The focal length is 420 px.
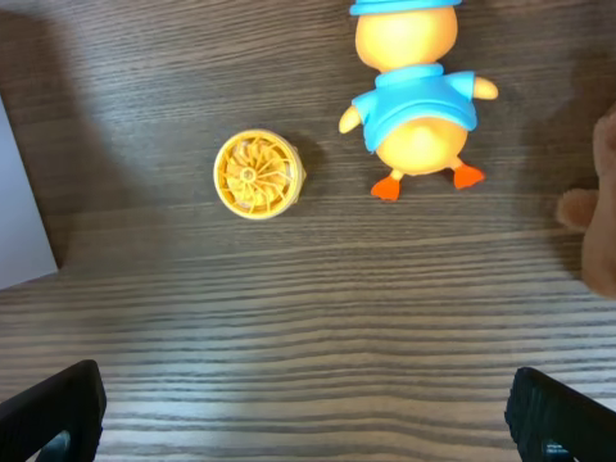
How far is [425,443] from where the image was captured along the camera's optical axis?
269 millimetres

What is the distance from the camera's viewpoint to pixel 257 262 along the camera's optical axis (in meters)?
0.271

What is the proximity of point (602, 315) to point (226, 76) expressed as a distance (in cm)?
26.6

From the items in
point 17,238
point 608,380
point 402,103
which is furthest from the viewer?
point 17,238

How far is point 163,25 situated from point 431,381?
0.281m

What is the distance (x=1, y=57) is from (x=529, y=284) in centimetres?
37.2

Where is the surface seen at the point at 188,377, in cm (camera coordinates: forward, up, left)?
(29.2, -10.3, 8.4)

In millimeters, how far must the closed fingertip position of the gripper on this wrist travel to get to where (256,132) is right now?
169

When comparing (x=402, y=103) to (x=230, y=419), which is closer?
(x=402, y=103)

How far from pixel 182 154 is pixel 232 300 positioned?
0.101m

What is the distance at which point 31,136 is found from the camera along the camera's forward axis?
287mm

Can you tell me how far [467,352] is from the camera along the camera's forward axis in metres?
0.255

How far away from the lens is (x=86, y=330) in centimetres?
30.3

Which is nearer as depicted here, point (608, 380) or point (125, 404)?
point (608, 380)

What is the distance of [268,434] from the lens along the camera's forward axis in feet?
0.943

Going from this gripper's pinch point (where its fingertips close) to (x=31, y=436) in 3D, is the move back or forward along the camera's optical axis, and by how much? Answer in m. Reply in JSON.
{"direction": "back", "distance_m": 0.024}

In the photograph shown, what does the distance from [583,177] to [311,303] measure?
0.574 feet

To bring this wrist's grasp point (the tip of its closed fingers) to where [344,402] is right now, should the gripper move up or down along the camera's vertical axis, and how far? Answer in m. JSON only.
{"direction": "down", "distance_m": 0.079}

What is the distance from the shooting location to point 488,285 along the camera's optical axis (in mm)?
248

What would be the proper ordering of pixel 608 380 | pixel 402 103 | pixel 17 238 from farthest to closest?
pixel 17 238 → pixel 608 380 → pixel 402 103

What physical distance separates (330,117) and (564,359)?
20.2cm

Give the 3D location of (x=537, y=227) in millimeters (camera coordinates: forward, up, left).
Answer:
(238, 2, -133)

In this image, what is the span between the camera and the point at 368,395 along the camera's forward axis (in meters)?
0.271

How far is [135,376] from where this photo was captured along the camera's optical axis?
0.300 metres

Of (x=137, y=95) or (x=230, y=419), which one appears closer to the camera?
(x=137, y=95)

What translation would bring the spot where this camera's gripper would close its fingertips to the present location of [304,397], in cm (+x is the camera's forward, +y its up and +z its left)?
(18.4, -7.7, 0.3)

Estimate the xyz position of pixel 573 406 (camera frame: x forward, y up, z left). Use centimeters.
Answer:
(7.2, -3.1, -4.7)
